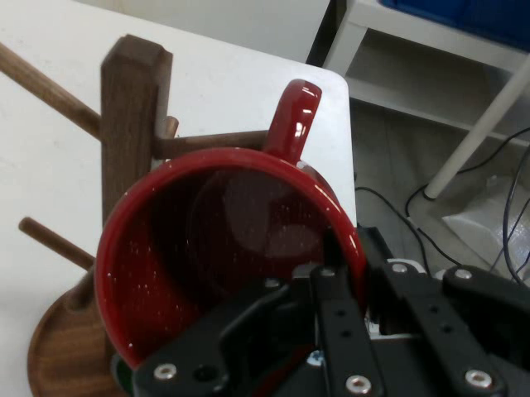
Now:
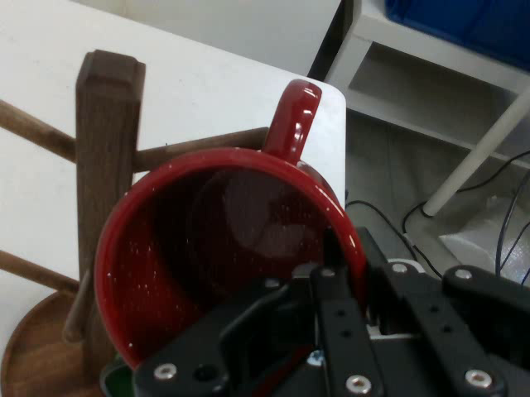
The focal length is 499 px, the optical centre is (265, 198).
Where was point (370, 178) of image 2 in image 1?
[371, 164]
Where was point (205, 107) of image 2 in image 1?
[213, 99]
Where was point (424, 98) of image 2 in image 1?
[420, 82]
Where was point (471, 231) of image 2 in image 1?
[473, 210]
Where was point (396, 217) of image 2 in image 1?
[398, 201]
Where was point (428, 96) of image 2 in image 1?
[424, 80]
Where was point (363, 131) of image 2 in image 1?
[362, 118]
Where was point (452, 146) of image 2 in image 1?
[450, 129]
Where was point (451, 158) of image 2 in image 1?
[450, 141]
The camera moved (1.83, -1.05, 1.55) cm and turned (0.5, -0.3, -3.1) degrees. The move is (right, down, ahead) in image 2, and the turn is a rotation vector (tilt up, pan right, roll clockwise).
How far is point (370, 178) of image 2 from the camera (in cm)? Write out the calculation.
In image 1: (371, 164)
Lens distortion: small
With the camera's turn undone = (371, 164) rotated by (-0.5, 0.3, 3.1) degrees = (375, 174)
Parallax in x = 375 - 370 = 5 px, too small to triangulate
Depth ≈ 140.9 cm
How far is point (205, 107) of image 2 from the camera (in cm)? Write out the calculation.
In image 1: (213, 99)
Lens distortion: small
With the camera's turn undone = (213, 99) rotated by (-0.5, 0.3, 3.1) degrees = (221, 101)
Parallax in x = 221 - 205 = 16 px
Pixels from centre = 221 - 265 = -44 px
Depth = (focal length * move right - pixels from centre * move ahead) / parallax = (499 * 1.83 - (-44) * 1.55) / 16 = (913.17 - (-68.2)) / 16 = 981.37 / 16 = 61.3 cm
